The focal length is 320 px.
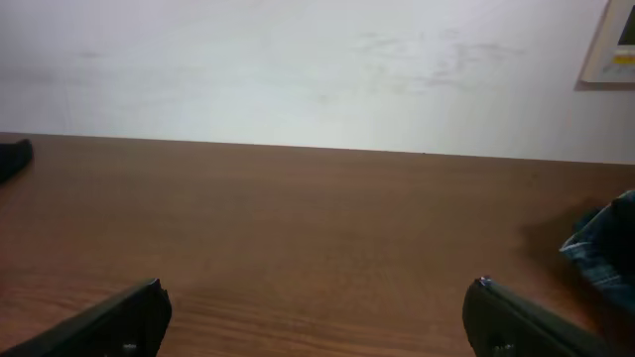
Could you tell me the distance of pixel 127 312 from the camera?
7.6 cm

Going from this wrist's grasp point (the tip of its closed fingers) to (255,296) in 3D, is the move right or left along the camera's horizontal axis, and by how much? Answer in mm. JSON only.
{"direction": "left", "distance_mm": 57}

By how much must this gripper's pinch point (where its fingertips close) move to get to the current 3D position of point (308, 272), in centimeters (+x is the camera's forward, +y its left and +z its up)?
(24.5, 0.7, -6.5)

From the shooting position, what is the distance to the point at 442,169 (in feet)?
1.795

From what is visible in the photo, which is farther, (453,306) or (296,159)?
(296,159)

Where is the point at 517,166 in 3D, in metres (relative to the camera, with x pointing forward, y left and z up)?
(0.557, -0.353, 0.020)

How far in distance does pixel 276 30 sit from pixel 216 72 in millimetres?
138

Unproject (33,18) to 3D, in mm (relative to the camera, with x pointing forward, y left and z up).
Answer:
(598, 527, 298)

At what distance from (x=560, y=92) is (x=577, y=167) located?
0.135 meters

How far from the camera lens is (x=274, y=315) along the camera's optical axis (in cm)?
29.2

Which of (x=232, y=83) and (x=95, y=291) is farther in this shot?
(x=232, y=83)

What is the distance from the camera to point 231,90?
1.987 feet

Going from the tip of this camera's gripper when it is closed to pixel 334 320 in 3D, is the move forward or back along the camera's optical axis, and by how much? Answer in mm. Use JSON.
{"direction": "forward", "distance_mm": 193}

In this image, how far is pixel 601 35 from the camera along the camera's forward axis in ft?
1.548

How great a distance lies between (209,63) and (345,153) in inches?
11.78

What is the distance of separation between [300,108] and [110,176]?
34.5cm

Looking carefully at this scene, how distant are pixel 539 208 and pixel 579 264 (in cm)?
15.6

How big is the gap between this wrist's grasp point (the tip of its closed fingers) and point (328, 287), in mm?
239

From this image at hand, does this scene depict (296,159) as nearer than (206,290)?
No

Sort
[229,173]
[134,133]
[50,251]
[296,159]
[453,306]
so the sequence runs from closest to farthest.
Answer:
[453,306] → [50,251] → [229,173] → [296,159] → [134,133]

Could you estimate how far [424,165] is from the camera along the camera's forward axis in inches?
22.00

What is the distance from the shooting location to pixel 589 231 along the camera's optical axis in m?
0.327

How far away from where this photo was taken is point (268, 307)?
0.300m

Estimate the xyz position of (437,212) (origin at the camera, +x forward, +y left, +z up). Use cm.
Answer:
(43.4, -16.5, -4.7)

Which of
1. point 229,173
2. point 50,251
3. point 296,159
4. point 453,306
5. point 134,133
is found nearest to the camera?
point 453,306

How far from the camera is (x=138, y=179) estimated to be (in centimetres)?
52.0

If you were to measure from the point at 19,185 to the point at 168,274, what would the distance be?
36.8 cm
